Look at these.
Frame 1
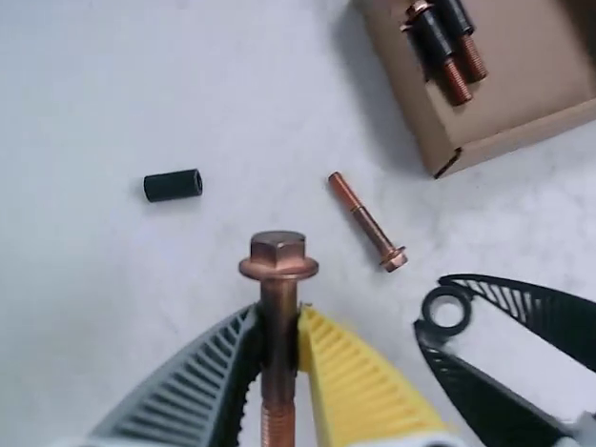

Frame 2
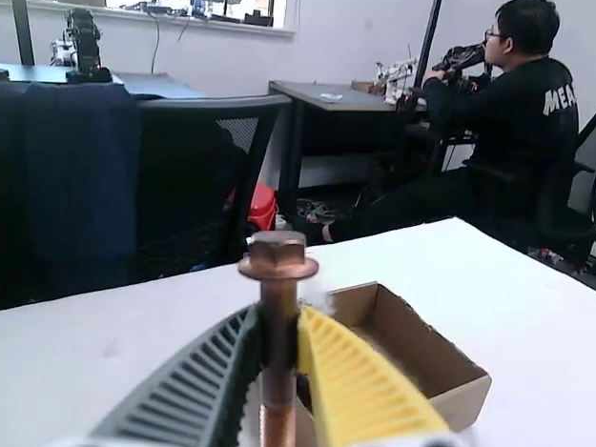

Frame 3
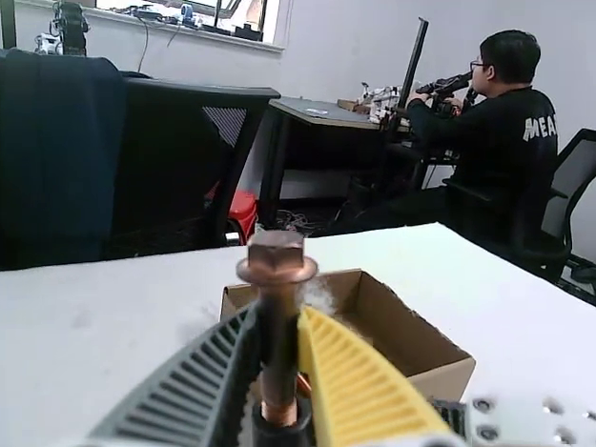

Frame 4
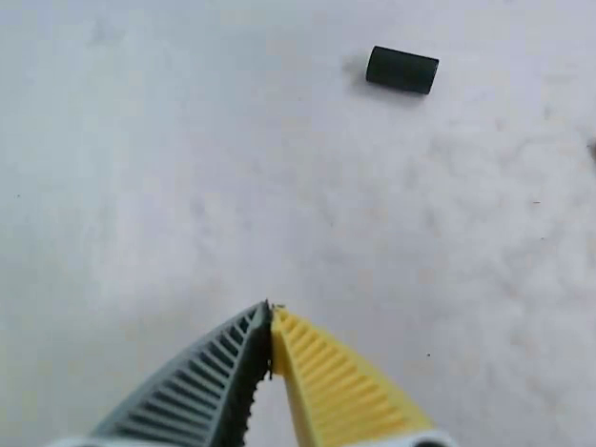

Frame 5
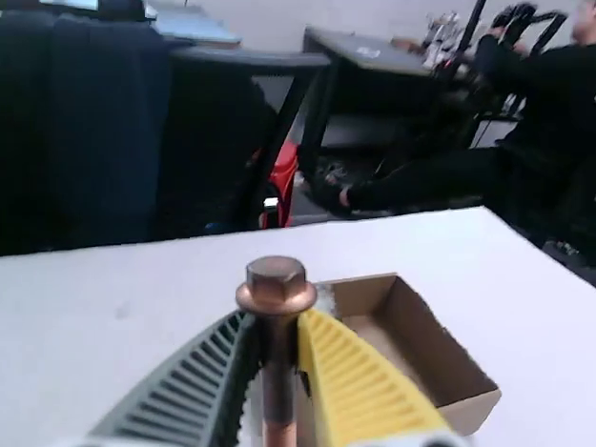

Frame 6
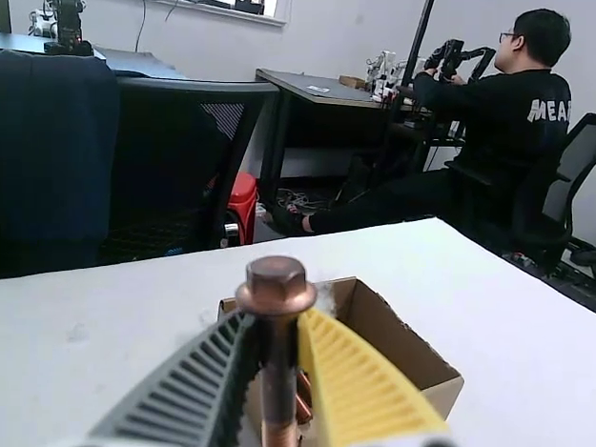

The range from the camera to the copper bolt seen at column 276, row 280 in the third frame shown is 11 centimeters.
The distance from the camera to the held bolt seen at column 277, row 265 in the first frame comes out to 11 centimeters.
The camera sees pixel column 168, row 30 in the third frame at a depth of 185 centimeters.
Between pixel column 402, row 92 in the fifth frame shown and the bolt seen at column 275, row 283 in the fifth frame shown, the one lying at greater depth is pixel column 402, row 92 in the fifth frame shown.
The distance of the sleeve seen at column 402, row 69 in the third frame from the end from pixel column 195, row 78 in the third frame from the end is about 10 centimeters.
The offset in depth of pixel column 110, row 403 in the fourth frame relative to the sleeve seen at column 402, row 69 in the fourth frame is -5 centimeters.
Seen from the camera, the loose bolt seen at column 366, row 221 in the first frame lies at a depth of 27 centimeters.
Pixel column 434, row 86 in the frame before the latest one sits 224 centimeters from the camera.
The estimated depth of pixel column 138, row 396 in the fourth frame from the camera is 9 centimeters.
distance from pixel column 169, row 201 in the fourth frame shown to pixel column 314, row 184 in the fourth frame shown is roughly 7 centimeters
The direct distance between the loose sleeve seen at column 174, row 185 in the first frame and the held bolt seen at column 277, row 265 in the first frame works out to 18 centimeters.
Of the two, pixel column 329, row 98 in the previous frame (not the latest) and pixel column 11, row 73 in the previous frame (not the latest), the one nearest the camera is pixel column 11, row 73 in the previous frame (not the latest).
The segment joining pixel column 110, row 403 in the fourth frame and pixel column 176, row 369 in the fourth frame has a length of 9 centimeters.
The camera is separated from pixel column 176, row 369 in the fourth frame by 9 centimeters.
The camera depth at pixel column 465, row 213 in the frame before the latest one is 67 centimeters.
